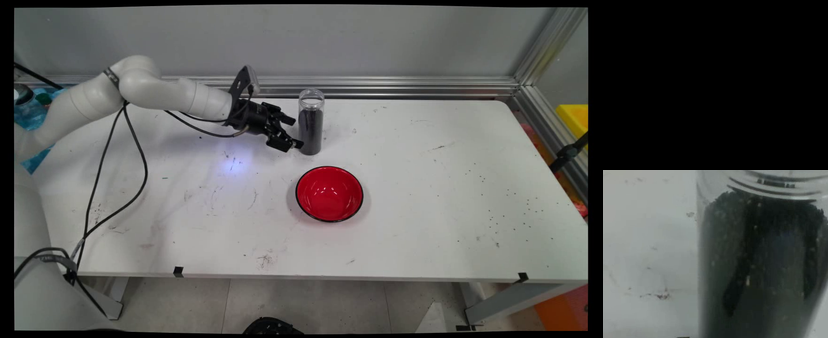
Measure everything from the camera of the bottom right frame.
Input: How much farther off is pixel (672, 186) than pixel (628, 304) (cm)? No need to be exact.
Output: 10cm.
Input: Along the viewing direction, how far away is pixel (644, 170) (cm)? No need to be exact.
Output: 42cm.
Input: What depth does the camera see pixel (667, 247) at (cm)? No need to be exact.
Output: 34cm.
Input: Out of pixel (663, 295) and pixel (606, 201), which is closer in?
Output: Pixel (663, 295).
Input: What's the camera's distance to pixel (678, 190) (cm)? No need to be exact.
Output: 39cm.
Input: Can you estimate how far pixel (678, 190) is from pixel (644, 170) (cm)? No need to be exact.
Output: 5cm.
